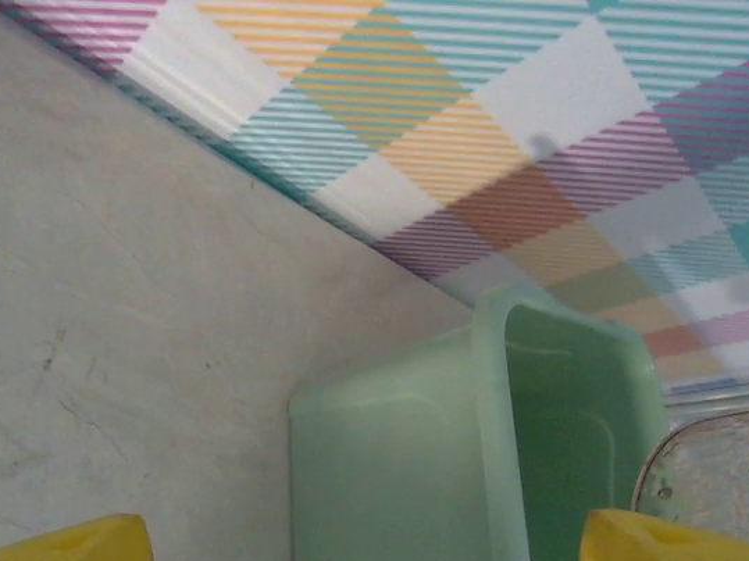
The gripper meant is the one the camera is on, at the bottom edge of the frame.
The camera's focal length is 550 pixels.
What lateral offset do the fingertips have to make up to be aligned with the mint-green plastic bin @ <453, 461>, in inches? right 1.9 in
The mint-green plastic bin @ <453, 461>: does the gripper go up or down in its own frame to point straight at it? down
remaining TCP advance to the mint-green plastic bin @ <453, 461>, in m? 0.153 m
